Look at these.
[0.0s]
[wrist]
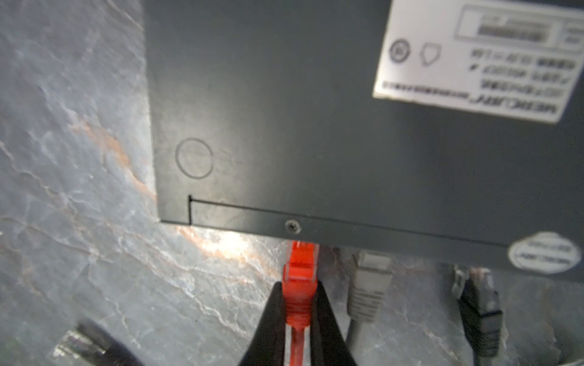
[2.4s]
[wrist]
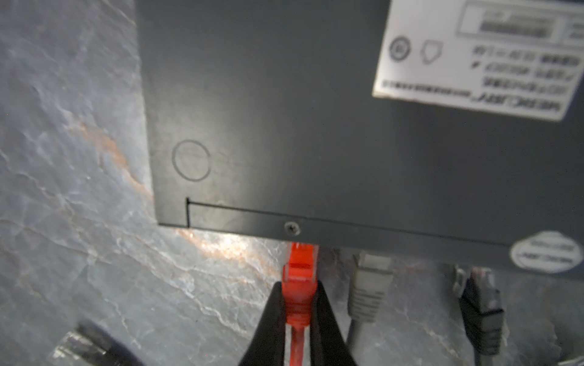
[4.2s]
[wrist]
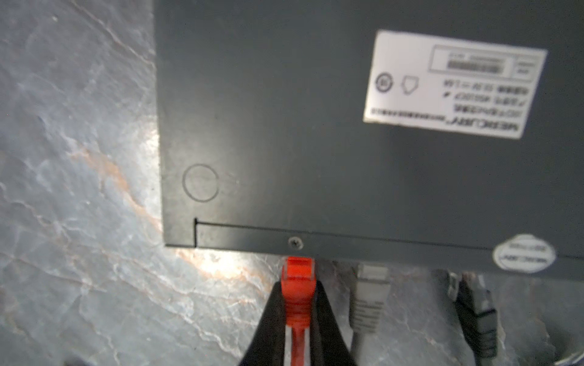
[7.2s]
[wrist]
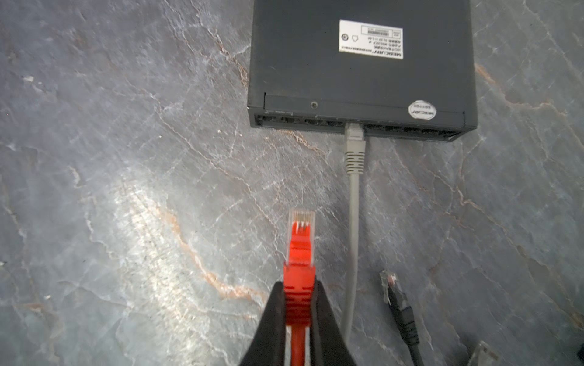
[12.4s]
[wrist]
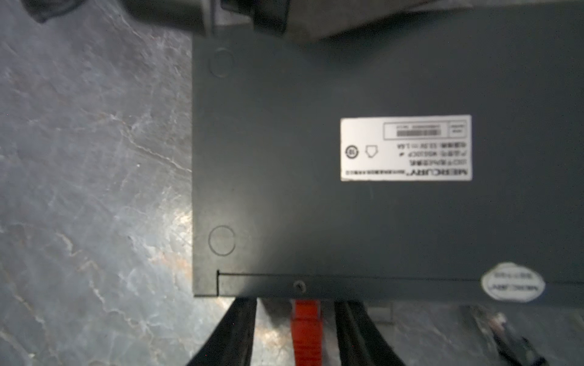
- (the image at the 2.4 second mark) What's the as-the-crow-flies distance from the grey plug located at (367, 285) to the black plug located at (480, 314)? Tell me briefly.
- Somewhere around 2 inches.
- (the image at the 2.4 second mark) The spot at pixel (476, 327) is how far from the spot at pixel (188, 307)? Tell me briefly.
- That's roughly 5 inches.
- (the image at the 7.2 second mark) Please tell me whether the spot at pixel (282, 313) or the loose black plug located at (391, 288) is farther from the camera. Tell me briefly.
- The farther one is the loose black plug located at (391, 288).
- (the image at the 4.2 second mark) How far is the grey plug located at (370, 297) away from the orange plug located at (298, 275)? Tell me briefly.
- About 1 inch.
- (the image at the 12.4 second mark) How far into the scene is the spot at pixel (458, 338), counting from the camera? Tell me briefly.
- Somewhere near 4 inches.
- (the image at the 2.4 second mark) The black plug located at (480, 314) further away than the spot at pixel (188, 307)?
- no
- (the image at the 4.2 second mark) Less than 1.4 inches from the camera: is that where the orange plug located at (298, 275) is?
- no
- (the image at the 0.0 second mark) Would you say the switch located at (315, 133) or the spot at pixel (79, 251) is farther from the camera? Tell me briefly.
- The spot at pixel (79, 251) is further.
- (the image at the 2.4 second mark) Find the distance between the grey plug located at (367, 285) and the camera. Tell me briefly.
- The depth is 3 inches.
